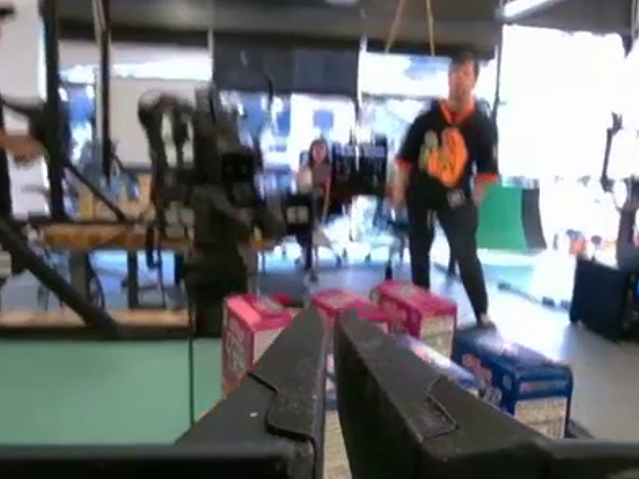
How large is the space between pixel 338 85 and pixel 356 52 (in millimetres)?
269

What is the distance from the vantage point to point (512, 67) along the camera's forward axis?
3951 millimetres

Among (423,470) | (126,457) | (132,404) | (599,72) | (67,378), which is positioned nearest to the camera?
(126,457)

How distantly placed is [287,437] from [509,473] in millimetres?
26

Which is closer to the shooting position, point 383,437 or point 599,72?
point 383,437

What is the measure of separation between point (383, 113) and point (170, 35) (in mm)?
1587

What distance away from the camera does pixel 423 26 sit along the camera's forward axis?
3.91 metres

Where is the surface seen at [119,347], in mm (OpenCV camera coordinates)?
(-284, 154, 737)

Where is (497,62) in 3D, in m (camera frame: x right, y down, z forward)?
(1.305, -1.299, 3.983)

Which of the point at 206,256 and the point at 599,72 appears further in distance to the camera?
the point at 599,72

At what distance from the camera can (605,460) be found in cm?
3.6

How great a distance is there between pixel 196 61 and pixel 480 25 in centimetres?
208.3

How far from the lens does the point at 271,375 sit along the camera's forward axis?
75 mm

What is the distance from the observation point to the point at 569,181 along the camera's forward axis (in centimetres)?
397.4

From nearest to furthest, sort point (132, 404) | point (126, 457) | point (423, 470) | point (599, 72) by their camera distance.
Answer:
point (126, 457) < point (423, 470) < point (132, 404) < point (599, 72)

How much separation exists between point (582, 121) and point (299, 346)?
449.6 centimetres

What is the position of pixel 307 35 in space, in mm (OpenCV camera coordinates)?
(-92, -1450, 3784)

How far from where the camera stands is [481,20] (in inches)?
156.31

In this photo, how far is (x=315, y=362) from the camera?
0.08m

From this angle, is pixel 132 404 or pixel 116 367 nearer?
pixel 132 404

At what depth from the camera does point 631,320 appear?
3.25 metres

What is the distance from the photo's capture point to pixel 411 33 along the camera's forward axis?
3.90m

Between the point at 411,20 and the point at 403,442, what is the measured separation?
420.4 centimetres
